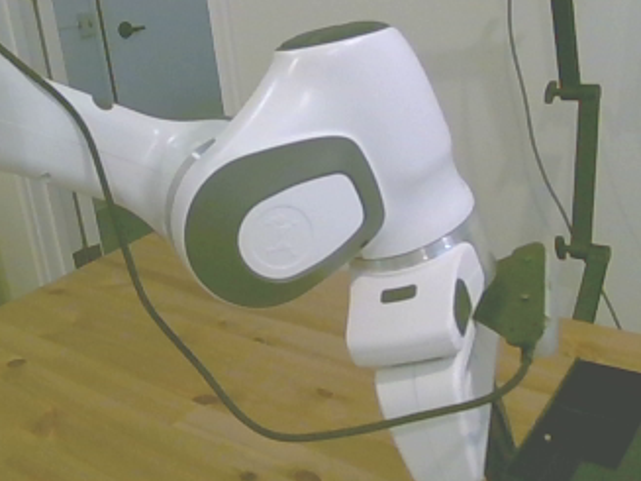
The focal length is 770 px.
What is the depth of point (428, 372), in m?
0.417
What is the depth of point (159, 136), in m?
0.503
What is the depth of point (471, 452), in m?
0.415
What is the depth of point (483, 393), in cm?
47.1
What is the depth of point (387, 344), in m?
0.418
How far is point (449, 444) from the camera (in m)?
0.413
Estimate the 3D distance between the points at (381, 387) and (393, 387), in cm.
0.7
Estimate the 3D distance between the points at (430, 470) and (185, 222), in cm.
19.2
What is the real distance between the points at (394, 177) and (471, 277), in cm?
7.6
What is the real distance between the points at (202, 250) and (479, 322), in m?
0.212
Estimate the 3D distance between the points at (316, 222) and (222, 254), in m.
0.051
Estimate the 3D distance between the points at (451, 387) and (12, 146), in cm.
28.5
